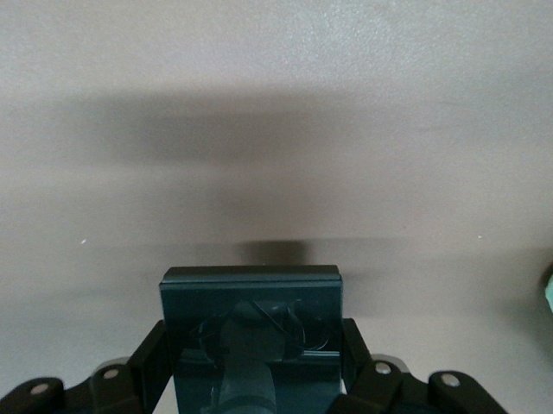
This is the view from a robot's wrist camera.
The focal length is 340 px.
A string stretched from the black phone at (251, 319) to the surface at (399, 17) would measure 136 mm.
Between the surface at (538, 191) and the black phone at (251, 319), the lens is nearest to the black phone at (251, 319).
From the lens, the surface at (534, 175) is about 154 mm away.
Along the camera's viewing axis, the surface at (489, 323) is 184 mm out.
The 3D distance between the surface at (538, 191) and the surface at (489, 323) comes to 77 mm.
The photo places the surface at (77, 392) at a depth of 106 mm.
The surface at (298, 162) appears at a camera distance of 155 mm.
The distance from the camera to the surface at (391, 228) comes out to 166 mm.
